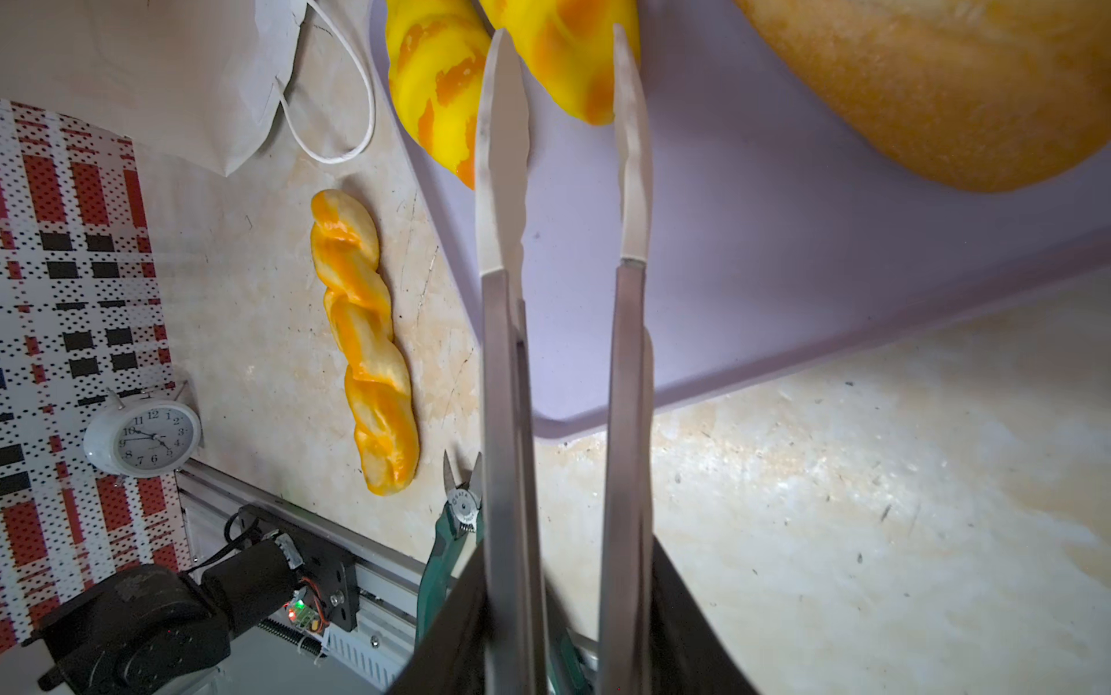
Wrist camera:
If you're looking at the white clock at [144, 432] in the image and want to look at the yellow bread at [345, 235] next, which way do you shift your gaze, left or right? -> right
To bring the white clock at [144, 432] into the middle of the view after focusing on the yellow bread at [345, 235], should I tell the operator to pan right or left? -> left
